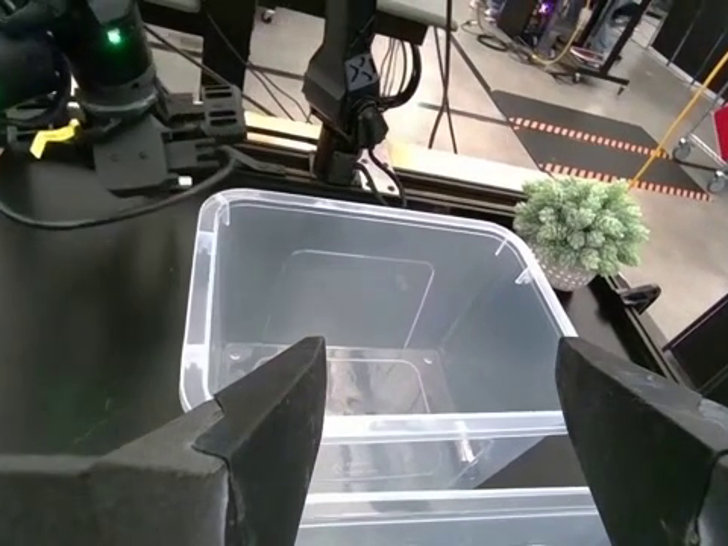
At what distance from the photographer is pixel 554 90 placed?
4053 mm

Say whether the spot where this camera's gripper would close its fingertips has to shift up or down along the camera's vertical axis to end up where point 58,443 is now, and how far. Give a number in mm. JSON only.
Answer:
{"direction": "down", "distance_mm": 97}

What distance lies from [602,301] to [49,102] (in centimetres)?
60.9

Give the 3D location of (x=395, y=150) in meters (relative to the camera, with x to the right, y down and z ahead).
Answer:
(0.047, -0.181, 0.729)

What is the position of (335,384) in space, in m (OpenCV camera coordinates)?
(-0.024, 0.097, 0.428)

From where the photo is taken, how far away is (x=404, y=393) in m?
0.440

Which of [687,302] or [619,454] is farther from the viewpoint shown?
[687,302]

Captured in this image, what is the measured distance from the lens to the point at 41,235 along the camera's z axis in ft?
1.549

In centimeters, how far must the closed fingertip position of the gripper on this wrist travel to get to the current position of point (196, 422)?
5.6

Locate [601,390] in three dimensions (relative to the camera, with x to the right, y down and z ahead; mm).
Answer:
(41, 20, 83)

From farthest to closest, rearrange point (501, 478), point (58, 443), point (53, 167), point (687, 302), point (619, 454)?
point (687, 302) → point (53, 167) → point (501, 478) → point (58, 443) → point (619, 454)

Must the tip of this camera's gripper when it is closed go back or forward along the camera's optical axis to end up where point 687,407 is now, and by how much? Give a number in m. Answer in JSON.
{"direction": "back", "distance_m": 0.040}

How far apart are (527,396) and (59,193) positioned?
49.2 centimetres

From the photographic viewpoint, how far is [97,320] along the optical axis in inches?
16.58

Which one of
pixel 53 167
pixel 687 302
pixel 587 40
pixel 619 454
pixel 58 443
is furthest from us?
pixel 587 40

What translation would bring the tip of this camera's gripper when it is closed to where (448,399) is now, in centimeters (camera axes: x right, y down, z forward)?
(6.1, 9.6, 33.5)

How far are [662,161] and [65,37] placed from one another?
13.493 ft

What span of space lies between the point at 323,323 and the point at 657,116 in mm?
5031

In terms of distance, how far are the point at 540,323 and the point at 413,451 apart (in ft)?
0.473

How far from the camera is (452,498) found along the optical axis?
227 mm

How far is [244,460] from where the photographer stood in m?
0.065

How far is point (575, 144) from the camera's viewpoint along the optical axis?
3.309 m

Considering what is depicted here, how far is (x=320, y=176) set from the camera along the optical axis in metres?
0.623

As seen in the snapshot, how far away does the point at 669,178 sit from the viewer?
335.1cm

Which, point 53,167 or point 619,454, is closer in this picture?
point 619,454

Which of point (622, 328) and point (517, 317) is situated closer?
point (517, 317)

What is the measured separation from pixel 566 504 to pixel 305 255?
241 mm
